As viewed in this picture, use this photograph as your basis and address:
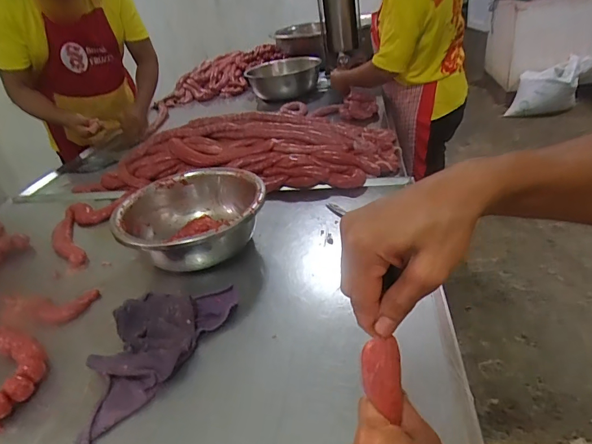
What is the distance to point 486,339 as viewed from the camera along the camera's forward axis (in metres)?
1.559

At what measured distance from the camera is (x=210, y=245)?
74.0 cm

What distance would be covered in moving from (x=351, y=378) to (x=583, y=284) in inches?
64.69

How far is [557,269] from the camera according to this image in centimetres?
177.3

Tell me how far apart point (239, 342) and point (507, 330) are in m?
1.334

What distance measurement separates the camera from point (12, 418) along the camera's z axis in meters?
0.569

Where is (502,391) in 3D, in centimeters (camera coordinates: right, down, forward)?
(67.8, 55.8, 136.0)

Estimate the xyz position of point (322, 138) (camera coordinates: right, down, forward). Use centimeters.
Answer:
(6.5, -20.8, 102.7)

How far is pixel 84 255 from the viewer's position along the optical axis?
0.847 meters

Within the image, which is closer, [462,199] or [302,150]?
[462,199]

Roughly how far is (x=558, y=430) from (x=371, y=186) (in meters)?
0.960

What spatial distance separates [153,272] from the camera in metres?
0.759

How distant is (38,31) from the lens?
1.309m

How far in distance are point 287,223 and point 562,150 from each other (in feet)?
2.077

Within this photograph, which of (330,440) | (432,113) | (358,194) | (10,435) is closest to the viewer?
(330,440)

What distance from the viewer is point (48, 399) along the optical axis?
23.13 inches

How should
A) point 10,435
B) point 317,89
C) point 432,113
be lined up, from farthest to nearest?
point 317,89 > point 432,113 > point 10,435

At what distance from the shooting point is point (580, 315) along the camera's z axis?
160.7 centimetres

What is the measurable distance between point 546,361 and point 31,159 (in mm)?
2215

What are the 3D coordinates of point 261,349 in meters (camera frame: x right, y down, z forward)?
(-0.050, 0.186, 0.605)

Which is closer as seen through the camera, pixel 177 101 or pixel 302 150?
pixel 302 150

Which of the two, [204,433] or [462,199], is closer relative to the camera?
[462,199]

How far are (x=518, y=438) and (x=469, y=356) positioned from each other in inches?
12.20
